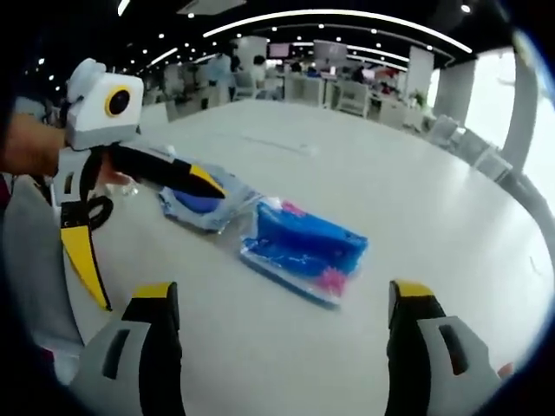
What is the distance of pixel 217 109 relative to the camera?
2.899 feet

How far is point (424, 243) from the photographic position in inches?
8.68

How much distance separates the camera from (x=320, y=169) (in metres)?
0.374

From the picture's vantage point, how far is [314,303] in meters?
0.169

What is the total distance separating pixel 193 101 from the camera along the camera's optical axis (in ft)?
12.561

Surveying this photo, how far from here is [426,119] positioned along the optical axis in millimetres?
2040

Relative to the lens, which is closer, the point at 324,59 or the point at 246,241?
the point at 246,241

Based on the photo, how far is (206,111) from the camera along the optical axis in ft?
2.835

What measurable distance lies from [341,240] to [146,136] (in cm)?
86.1

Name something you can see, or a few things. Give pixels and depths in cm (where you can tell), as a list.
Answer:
- pale pouch (202, 207): 25.9 cm
- white pillar (418, 71)
- desk (416, 200): 30.4 cm

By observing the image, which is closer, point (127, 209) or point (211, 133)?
point (127, 209)

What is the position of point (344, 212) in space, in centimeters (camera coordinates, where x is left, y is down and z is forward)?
(-9.8, 1.3, 27.5)

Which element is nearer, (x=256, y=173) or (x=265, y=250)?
(x=265, y=250)

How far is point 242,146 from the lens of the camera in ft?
1.497

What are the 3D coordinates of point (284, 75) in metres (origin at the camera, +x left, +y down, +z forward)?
(-0.049, -2.470, 2.913)

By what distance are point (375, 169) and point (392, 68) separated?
198.85 inches

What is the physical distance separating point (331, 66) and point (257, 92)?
4.590 ft

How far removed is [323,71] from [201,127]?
2.993 metres
